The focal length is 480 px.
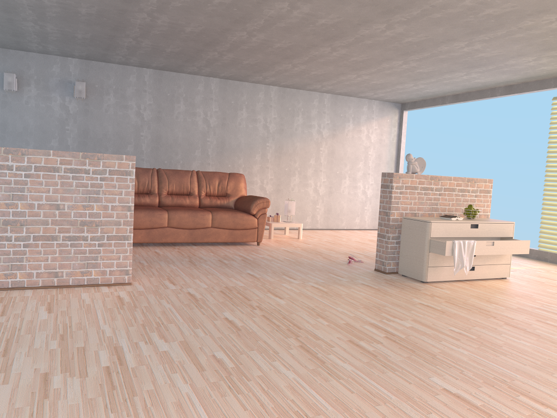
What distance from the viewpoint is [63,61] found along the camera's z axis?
6888 mm

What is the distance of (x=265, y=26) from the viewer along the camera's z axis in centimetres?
492

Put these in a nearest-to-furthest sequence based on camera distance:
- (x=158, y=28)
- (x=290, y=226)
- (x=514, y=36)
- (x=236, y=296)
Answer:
(x=236, y=296) → (x=514, y=36) → (x=158, y=28) → (x=290, y=226)

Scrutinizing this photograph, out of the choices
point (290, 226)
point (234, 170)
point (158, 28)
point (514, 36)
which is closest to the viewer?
point (514, 36)

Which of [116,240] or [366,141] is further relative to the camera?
[366,141]

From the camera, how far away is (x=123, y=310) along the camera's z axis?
326cm

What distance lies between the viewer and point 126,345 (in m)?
2.62

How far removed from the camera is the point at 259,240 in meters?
6.49

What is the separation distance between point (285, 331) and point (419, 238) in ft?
7.34

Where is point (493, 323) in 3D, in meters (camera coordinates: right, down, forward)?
(1.53, 0.82, 3.44)

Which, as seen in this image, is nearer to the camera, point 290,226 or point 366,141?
point 290,226

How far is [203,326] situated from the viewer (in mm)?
3011

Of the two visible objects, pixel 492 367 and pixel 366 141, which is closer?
pixel 492 367

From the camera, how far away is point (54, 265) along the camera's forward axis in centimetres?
371

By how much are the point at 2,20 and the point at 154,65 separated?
221 cm

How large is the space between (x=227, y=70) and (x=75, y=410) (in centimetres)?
600

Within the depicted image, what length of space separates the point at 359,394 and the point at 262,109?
6.56m

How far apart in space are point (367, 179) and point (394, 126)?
1174 mm

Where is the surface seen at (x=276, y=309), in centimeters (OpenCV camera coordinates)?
(-1, 73, 348)

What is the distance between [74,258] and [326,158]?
5.74 m

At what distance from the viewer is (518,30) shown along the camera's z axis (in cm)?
461

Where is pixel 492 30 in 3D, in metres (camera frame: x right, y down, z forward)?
(2.06, -1.72, 4.64)

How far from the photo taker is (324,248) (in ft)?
21.7
